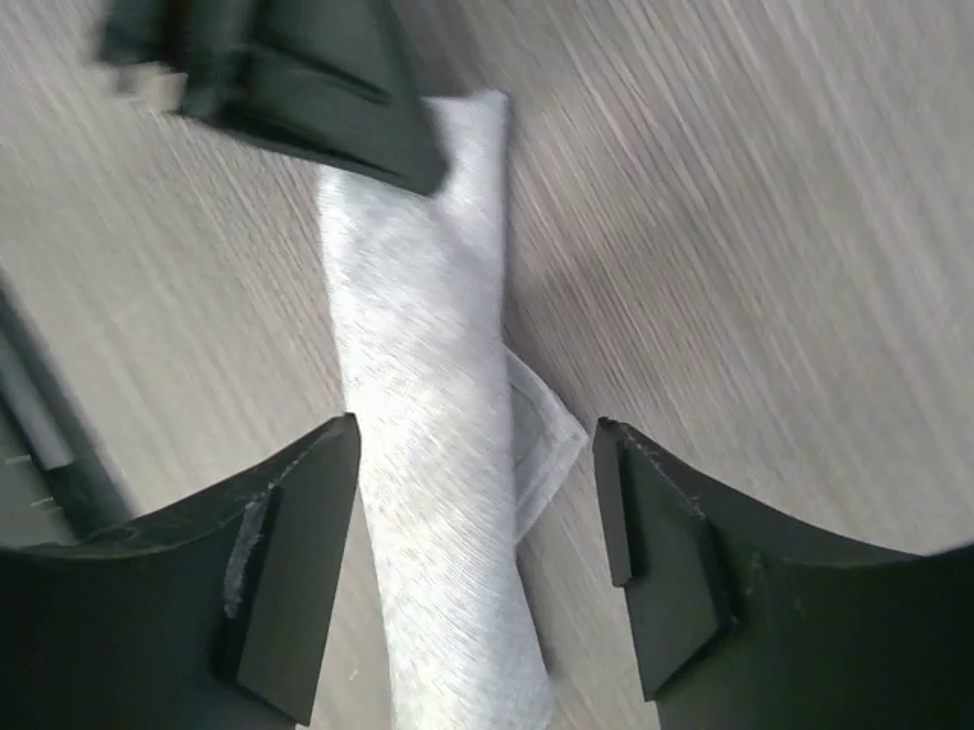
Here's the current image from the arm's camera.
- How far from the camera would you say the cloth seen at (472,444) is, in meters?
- ~0.220 meters.
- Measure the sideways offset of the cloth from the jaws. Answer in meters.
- Left by 0.004 meters.
